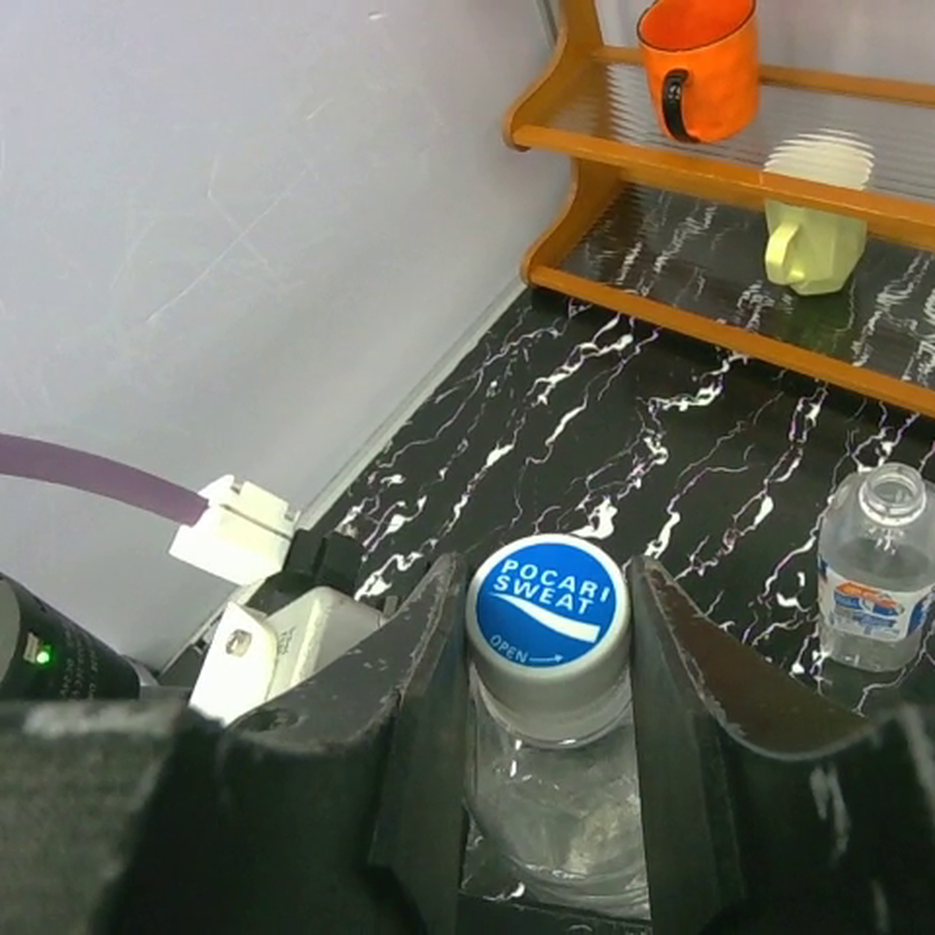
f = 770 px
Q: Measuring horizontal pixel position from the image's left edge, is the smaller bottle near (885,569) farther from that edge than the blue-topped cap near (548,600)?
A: yes
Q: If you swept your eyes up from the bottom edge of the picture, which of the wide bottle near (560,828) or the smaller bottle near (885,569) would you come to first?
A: the wide bottle
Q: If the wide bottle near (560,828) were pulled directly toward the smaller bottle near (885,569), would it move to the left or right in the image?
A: right
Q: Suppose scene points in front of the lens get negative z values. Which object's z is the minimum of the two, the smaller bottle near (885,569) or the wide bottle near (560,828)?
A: the smaller bottle
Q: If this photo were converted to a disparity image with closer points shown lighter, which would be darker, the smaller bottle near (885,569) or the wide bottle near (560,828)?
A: the smaller bottle
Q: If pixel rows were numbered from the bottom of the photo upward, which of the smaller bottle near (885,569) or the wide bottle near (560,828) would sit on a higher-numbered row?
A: the smaller bottle
